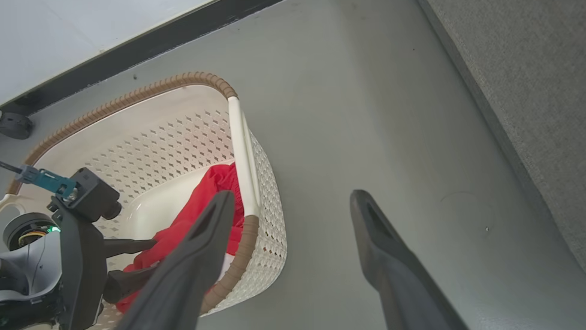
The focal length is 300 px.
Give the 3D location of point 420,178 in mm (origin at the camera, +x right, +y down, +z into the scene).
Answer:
(150, 16, 340)

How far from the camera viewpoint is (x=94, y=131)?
1.149 ft

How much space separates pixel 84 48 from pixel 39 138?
8.96 inches

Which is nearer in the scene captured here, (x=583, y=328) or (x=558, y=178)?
(x=558, y=178)

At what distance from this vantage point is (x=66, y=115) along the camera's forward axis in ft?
2.082

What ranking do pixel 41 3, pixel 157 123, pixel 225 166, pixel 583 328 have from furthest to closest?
pixel 41 3, pixel 225 166, pixel 157 123, pixel 583 328

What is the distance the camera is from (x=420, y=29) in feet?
1.384

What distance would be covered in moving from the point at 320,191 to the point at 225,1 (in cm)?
38.3

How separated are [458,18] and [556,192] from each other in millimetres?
156

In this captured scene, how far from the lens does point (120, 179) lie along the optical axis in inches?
16.45

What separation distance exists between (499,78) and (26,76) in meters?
0.807

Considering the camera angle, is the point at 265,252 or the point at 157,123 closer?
the point at 265,252

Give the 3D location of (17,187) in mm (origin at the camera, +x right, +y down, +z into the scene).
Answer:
(-316, 25, 334)

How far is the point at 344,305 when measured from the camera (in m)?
0.312

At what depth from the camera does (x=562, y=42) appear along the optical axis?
0.143m

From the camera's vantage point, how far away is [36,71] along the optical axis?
1.980 ft

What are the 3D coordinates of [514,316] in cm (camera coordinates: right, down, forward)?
(21.4, 14.5, 25.7)

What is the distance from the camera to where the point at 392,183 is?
349 mm

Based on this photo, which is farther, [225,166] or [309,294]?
[225,166]

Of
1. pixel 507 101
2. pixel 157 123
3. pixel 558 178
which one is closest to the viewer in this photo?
pixel 558 178

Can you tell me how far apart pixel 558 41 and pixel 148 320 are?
0.690 ft

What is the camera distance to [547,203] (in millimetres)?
186

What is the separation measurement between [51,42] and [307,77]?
1.596 ft
